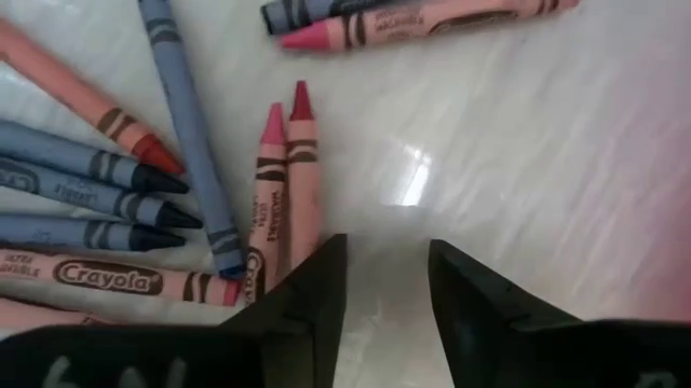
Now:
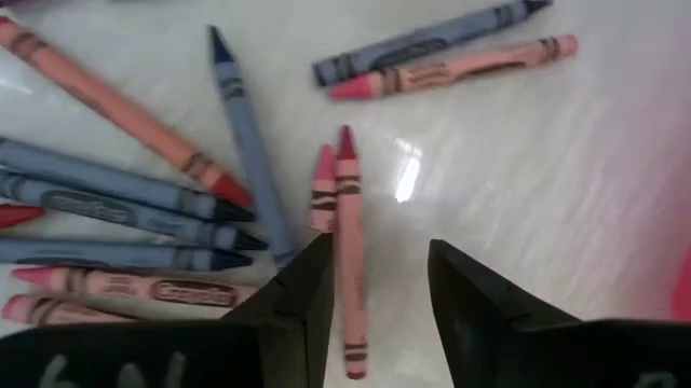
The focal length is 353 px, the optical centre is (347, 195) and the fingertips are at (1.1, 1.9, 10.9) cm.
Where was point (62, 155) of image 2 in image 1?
out of view
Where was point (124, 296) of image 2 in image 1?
[23, 278]
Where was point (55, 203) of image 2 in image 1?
out of view
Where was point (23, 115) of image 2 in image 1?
out of view
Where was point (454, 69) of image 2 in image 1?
[429, 15]
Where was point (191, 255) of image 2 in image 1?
[106, 232]
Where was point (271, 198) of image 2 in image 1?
[207, 165]
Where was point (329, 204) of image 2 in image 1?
[277, 173]
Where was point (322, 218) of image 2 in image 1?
[268, 190]
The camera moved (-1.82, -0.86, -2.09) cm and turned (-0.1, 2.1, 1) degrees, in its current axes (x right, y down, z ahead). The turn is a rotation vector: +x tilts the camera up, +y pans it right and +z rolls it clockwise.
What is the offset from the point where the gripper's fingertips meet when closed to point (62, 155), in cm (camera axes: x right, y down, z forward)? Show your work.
Match in image 1: out of view, so can't triangulate
Depth by eye ≈ 10.6 cm
Right of the camera = (x - centre x) * depth / focal length = (62 - 347) * 10.6 / 353 = -8.6 cm
Down from the camera = (y - centre y) * depth / focal length = (155 - 195) * 10.6 / 353 = -1.2 cm
From the fingertips = (right, down, depth) - fingertips = (-8.6, -1.2, 10.6) - (1.1, 1.9, 10.9) = (-9.7, -3.1, -0.3) cm
Between the fingers? no
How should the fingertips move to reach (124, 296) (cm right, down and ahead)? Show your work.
Match in image 1: (23, 278)
Lens distortion: small
Without the rotation = (23, 278) rotated by (0.1, -2.1, -1) degrees = (0, 286)
Disparity in x = 0 - 124 = -124 px
Pixels from centre = 0 - 347 = -347 px
Depth = (focal length * move right - pixels from centre * move ahead) / disparity = (353 * (-1.82) - (-347) * (-2.09)) / (-124) = (-642.46 - 725.23) / (-124) = -1367.69 / (-124) = 11.0 cm
Right of the camera = (x - centre x) * depth / focal length = (124 - 347) * 11.0 / 353 = -6.9 cm
Down from the camera = (y - centre y) * depth / focal length = (296 - 195) * 11.0 / 353 = 3.1 cm
From the fingertips = (right, down, depth) - fingertips = (-6.9, 3.1, 11.0) - (1.1, 1.9, 10.9) = (-8.0, 1.2, 0.1) cm
Between the fingers? no
